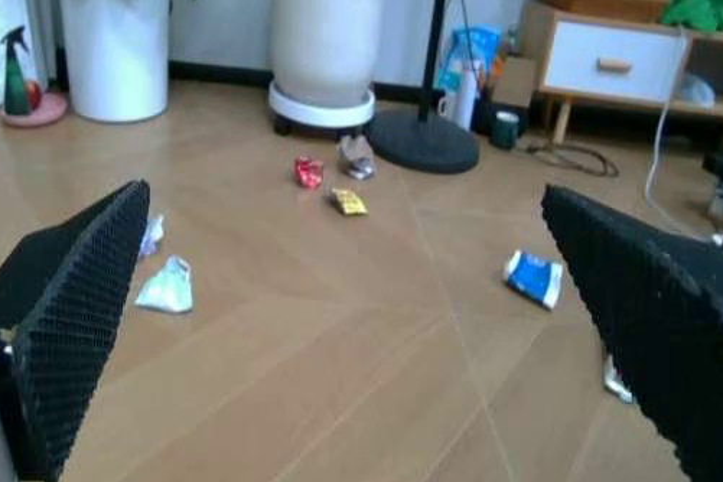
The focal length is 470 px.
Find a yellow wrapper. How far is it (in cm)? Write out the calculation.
Location: (347, 199)
Edge pixels: (334, 188), (360, 214)
Size in the image = √((360 − 334)² + (214 − 188)²) = 37 px
Real size ≈ 9.8 cm
Distance = focal length × real size ÷ size in the image = 470 × 9.8 ÷ 37 = 124.5 cm
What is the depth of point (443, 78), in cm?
196.4
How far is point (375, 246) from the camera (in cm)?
116.9
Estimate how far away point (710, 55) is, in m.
1.961
